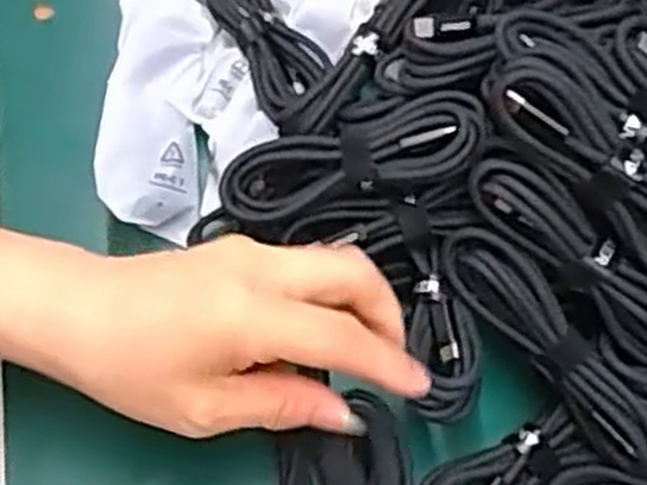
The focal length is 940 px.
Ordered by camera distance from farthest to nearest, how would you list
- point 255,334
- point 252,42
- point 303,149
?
point 252,42
point 303,149
point 255,334

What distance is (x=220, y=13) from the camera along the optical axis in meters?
0.475

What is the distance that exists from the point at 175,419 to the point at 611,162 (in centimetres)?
17.6

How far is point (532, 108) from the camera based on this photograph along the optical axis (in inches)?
13.27

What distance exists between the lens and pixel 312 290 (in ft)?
1.073

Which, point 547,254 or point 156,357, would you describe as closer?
point 156,357

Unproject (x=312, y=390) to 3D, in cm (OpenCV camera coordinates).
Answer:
(-0.4, 5.3, 33.6)

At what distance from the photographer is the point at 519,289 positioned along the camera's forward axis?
1.202ft

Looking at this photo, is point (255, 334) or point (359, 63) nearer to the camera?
point (255, 334)

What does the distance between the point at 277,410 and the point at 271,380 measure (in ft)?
0.035

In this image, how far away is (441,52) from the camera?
38.6 centimetres

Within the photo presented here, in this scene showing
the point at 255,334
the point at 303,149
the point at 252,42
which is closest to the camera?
the point at 255,334

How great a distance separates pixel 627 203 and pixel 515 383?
10.1 centimetres

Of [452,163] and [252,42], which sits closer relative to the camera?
[452,163]

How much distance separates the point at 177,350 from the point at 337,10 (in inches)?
9.35

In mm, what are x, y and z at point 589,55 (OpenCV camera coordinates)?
(100, -70, 361)

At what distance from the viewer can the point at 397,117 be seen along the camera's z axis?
15.22 inches

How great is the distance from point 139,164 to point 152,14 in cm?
9.2

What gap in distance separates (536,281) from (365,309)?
0.236 feet

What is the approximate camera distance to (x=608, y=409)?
36.5 cm

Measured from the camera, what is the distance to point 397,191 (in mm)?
389

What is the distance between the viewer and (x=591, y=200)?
0.347 meters

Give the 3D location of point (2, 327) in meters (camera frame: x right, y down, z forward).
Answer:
(-0.115, 0.030, 0.334)
